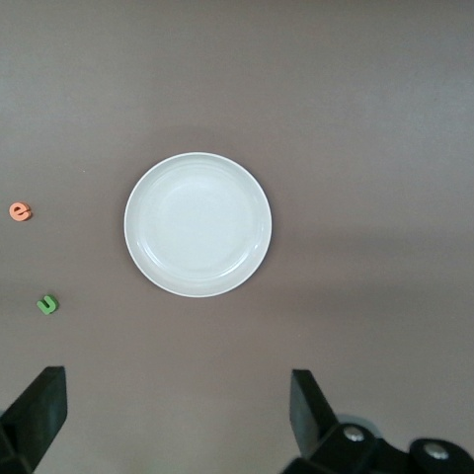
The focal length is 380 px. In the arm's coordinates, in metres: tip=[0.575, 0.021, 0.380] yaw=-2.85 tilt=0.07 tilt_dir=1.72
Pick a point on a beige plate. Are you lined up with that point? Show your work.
Beige plate: pixel (197, 225)
Spot straight below the gripper: (199, 230)
Offset right in the picture: about -0.002 m
Offset up in the picture: about 0.008 m
Picture right, in the arm's axes = (cos(yaw), sin(yaw)) = (cos(-2.85), sin(-2.85)) = (-0.958, -0.287)
Picture up, in the arm's axes = (-sin(yaw), cos(yaw)) = (0.287, -0.958)
Move = offset right * picture right + offset up * picture up = -0.002 * (-0.958, -0.287) + 0.008 * (0.287, -0.958) = (0.004, -0.007) m
Target = tip + move = (0.575, 0.021) + (0.004, -0.007) = (0.579, 0.014) m
Distance to move = sqrt(0.004^2 + (-0.007)^2) = 0.008 m
Lined up (within 0.02 m)? 0.008 < 0.02, so yes
